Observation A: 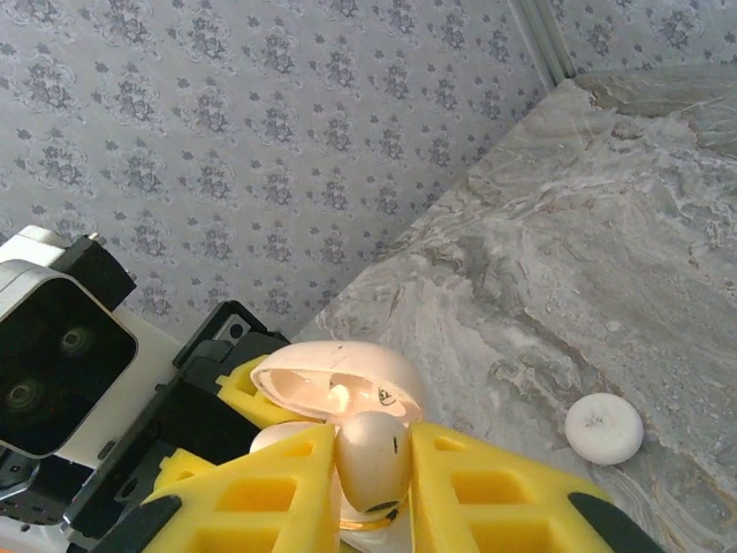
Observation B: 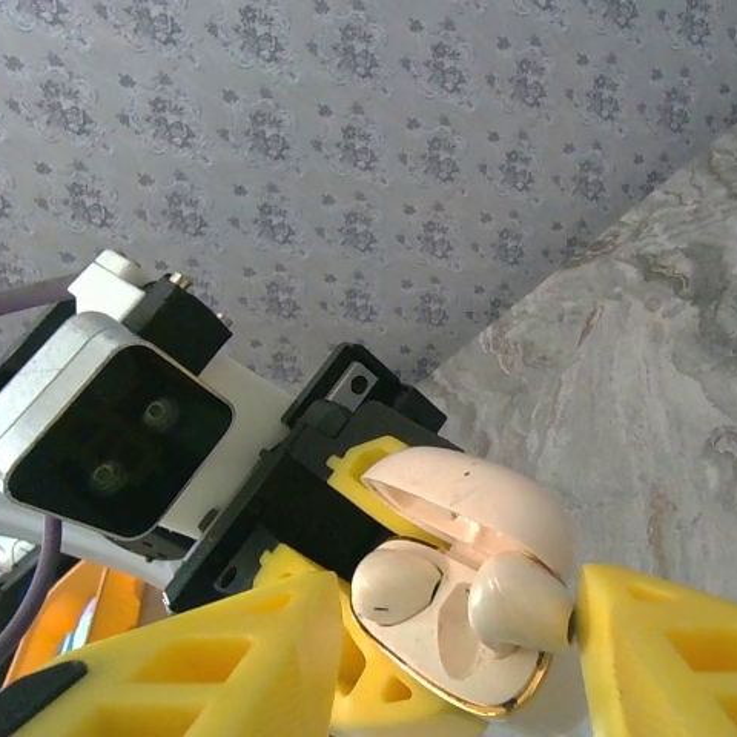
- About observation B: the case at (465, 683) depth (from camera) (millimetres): 103
